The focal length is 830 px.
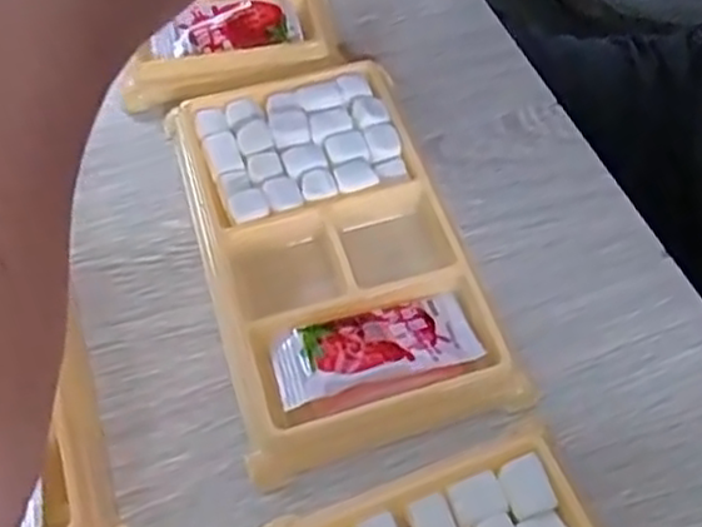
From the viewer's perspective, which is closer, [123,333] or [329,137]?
[123,333]

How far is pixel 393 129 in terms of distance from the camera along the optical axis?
10.55 inches

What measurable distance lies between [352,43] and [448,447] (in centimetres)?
15.8

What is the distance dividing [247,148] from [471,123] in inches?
3.06

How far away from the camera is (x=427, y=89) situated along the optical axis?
29.5 cm

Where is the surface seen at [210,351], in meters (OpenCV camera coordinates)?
(-0.040, 0.025, 0.239)

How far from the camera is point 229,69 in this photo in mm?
288

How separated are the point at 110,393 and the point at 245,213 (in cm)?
6.4

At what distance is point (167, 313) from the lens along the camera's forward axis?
246 millimetres

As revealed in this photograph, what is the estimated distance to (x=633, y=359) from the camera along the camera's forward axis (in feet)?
0.77

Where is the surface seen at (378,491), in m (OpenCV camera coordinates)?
(0.007, 0.058, 0.211)

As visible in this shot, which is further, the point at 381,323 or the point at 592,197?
the point at 592,197

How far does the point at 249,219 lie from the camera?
0.25 meters

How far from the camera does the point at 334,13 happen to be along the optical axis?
0.31m

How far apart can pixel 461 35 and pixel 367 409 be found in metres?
0.16

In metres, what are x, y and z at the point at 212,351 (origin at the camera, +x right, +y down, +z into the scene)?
(-0.040, 0.025, 0.239)

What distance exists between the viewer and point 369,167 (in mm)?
262

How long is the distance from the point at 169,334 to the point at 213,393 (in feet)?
0.08

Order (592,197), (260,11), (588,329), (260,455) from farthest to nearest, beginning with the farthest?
(260,11) > (592,197) > (588,329) > (260,455)

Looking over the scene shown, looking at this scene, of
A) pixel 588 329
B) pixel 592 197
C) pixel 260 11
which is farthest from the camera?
pixel 260 11

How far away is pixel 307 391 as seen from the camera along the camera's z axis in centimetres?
21.6

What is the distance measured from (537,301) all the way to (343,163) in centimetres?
7.4

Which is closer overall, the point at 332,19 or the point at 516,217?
the point at 516,217
